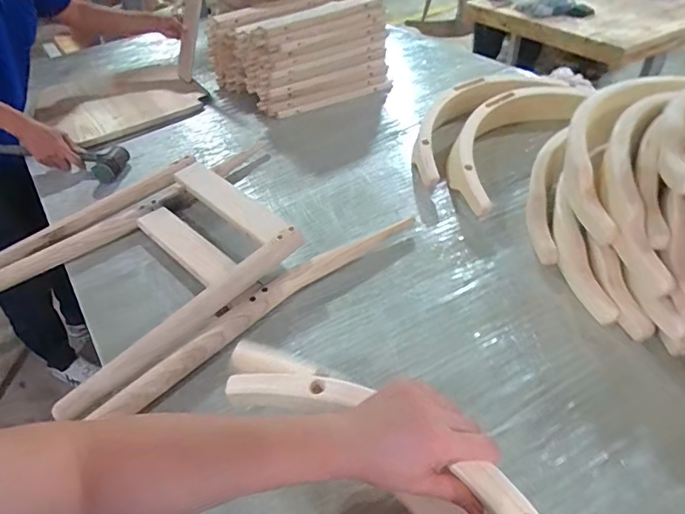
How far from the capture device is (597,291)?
2.455 ft

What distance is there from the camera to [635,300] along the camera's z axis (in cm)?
70.1

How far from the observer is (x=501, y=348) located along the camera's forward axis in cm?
70.6

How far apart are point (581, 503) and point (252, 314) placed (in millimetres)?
466

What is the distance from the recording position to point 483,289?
79.4 centimetres

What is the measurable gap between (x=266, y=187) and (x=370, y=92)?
0.48 metres

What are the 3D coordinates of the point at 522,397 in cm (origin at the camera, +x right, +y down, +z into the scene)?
(22.6, 17.7, 64.5)

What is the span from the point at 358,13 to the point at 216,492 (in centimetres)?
121.8

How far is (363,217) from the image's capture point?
3.100 ft

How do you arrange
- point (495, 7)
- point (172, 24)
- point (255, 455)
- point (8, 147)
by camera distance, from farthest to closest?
point (495, 7) > point (172, 24) > point (8, 147) > point (255, 455)

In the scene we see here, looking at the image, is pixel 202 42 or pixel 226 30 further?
pixel 202 42

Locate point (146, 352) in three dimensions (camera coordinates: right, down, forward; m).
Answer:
(-0.267, 0.130, 0.668)

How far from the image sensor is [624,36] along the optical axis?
5.197 ft

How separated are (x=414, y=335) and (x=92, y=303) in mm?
506

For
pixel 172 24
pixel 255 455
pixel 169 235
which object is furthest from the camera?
pixel 172 24

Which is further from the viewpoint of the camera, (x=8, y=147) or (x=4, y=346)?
(x=4, y=346)

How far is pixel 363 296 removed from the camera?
79.0cm

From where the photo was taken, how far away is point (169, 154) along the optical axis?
3.742 feet

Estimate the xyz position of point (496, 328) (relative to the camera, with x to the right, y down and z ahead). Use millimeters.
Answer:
(220, 103, 731)

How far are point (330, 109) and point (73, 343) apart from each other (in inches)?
43.83

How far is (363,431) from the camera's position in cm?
39.8

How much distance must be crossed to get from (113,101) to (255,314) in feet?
2.76
